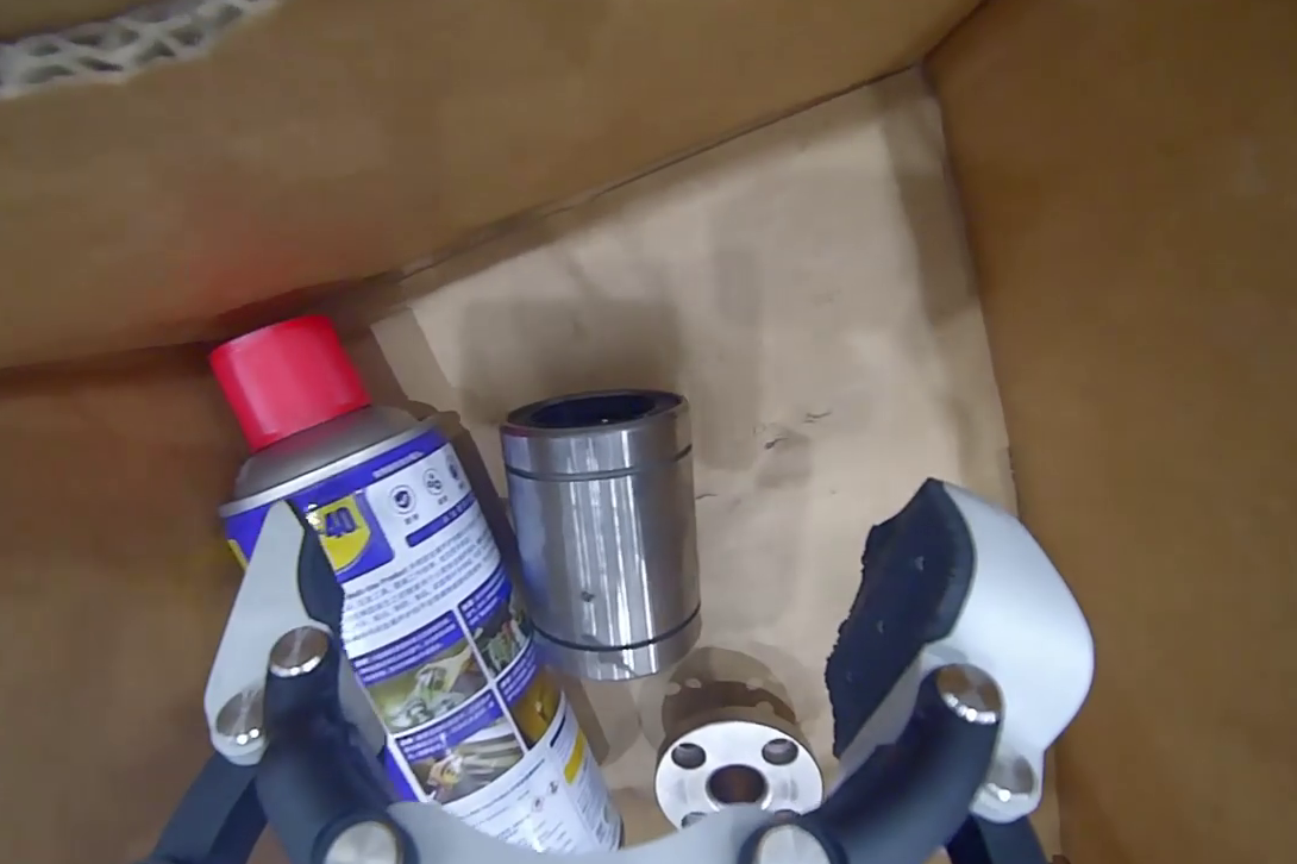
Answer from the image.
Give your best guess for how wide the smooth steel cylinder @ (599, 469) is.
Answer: Looks like 4.6 cm.
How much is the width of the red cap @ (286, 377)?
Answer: The red cap @ (286, 377): about 3.0 cm.
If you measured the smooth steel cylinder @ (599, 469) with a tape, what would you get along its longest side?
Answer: I make the smooth steel cylinder @ (599, 469) about 7.9 cm.
